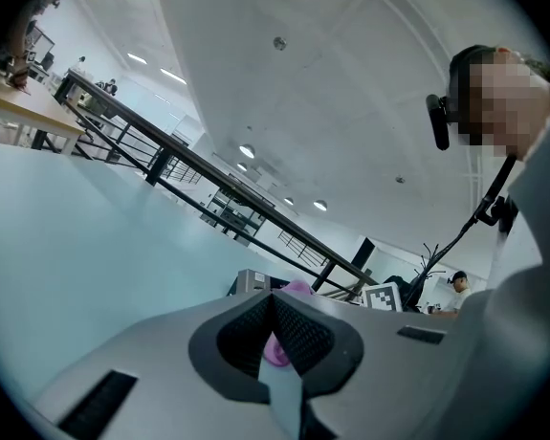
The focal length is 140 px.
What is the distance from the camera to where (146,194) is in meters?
0.47

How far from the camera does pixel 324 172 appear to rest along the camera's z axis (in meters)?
4.02

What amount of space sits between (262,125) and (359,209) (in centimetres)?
392.8

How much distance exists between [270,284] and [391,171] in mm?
3602

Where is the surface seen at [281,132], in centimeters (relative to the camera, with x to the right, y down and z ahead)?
(18.4, -237.2, 353.3)

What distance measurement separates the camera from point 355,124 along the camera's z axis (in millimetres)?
2266

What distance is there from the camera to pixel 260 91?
2.54 m

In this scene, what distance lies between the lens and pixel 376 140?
224.9 centimetres

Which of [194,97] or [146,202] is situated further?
[194,97]

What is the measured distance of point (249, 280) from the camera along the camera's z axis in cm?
25.6

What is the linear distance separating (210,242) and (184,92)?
222.31 inches

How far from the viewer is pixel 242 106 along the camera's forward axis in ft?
10.45

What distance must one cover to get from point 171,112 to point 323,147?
5.02 meters

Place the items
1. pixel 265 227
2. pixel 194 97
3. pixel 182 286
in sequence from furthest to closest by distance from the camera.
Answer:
1. pixel 265 227
2. pixel 194 97
3. pixel 182 286

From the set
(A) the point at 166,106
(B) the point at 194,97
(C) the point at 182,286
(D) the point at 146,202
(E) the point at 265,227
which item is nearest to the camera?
(C) the point at 182,286

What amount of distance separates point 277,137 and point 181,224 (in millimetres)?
4095

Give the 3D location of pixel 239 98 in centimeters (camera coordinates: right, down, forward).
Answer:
(-89.6, -308.0, 291.8)

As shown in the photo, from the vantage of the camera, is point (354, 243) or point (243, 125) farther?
point (354, 243)

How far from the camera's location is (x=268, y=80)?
222.1 cm

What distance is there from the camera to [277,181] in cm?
633.9

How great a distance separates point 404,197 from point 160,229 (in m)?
4.28

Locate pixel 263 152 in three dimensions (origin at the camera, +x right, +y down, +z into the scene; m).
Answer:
(-0.411, -2.422, 4.869)

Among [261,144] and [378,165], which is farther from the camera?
[261,144]
